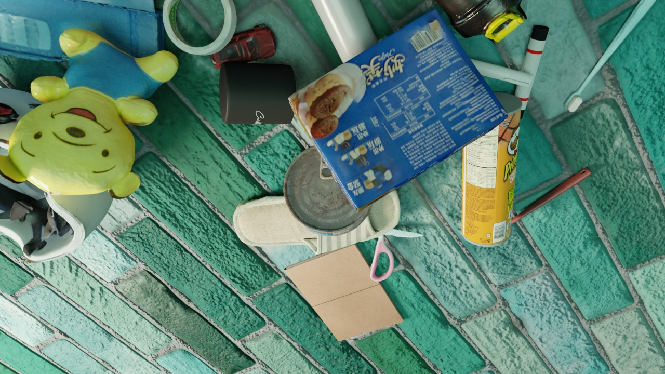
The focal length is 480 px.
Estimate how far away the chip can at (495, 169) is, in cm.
68.4
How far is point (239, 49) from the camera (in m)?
0.612
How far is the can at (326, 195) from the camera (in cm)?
68.9
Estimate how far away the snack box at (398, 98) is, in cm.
57.2
